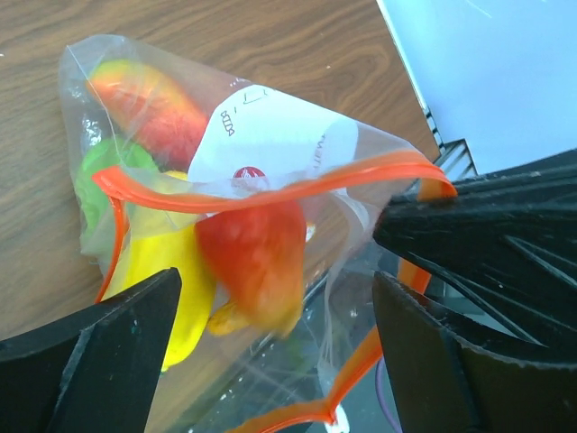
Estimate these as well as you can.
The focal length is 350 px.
### Please verify whether the lens is less than 700 mm from pixel (382, 44).
Yes.

### what depth is pixel (479, 124) at
Measure in mm. No need to be exact. Number only.
588

### How far does pixel (2, 270) lie from the point of view of this shot? Measure in mm. No need to be exact. Number only.
263

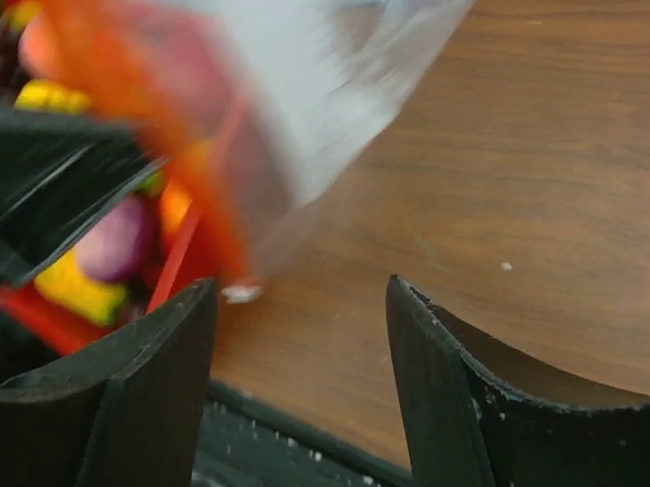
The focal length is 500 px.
### Please verify whether the lens is less than 200 mm from pixel (646, 246).
No.

### what depth is pixel (629, 88) at
Measure in mm. No need to be exact. Number only.
329

### How far does pixel (550, 46) lie from the point of view of this shot? Measure in mm. No need to be exact. Number only.
349

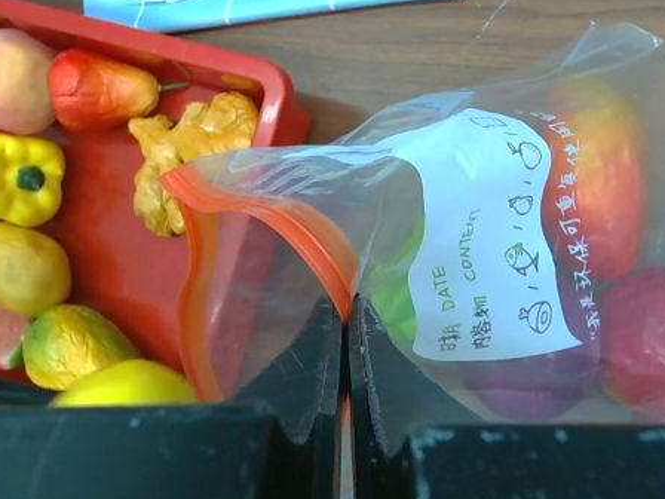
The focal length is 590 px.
### Please verify whether the lens is less than 960 mm from pixel (388, 40).
Yes.

### what depth is pixel (2, 312) at
Measure in mm. No need to be exact. Number only.
470

### How far does pixel (631, 30) lie from the point of view of this shot? Measure in mm. No need to be exact. Number only.
332

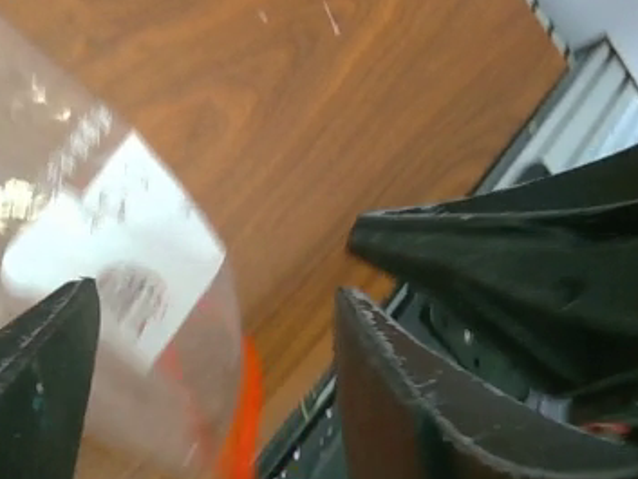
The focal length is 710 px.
### Please verify whether the lens is less than 200 mm from pixel (226, 80).
No.

### what depth is pixel (308, 127) at
Measure in mm. No need to be exact. Number only.
490

### How far does pixel (492, 304) lie from the point of view of this shot? Measure in mm. No need to be exact. Number only.
214

